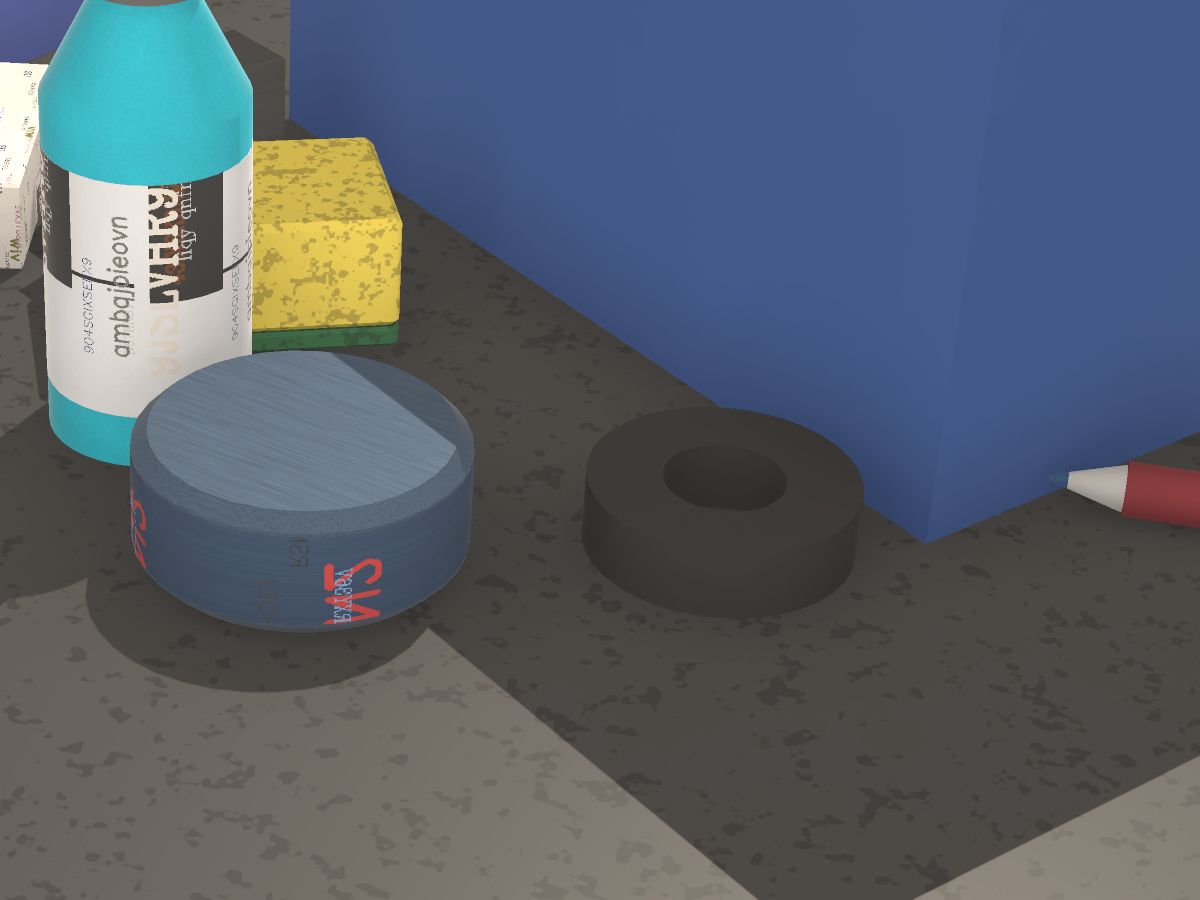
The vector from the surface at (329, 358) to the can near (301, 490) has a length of 6.4 cm.
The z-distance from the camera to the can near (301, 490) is 71.2 cm.
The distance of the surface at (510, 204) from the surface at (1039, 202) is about 19.7 cm.
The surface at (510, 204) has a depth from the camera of 88.3 cm.
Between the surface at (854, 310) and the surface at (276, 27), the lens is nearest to the surface at (854, 310).
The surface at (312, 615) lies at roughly 71.6 cm from the camera.
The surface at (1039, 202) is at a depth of 74.0 cm.
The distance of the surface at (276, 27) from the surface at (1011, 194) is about 37.7 cm.
